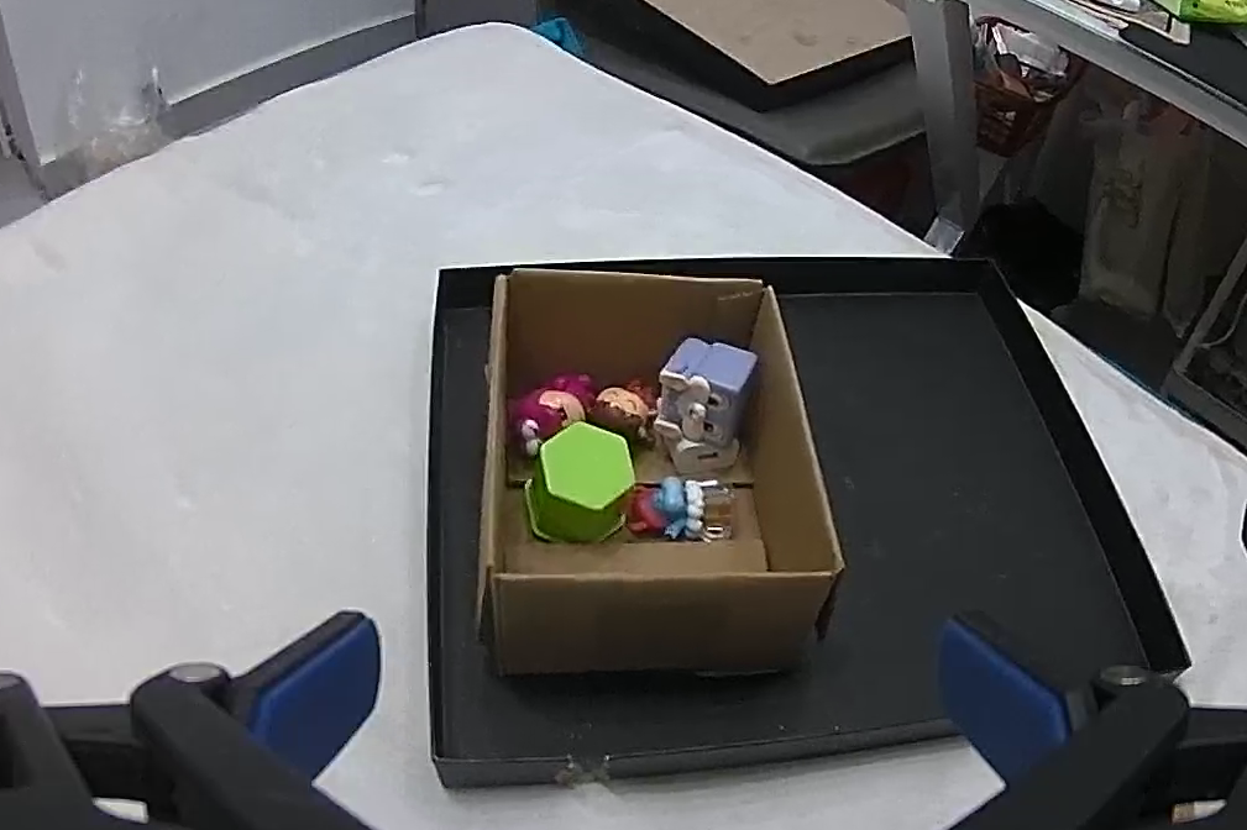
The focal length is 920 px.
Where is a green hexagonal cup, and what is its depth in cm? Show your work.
Location: (582, 483)
Endpoints: (566, 542), (594, 427)
Apparent span = √((594 - 566)² + (542 - 427)²) = 118 px
True span ≈ 6.0 cm
Depth = focal length · true span / apparent span = 920 · 6.0 / 118 = 46.8 cm
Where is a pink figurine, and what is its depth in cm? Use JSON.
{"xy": [545, 405], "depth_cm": 48.8}
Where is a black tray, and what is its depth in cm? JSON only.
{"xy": [984, 471], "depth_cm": 54.7}
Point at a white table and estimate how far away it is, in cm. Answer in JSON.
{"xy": [156, 347], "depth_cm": 56.1}
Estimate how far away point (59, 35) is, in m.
1.260
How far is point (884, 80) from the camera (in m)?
0.972
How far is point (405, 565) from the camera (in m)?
0.466
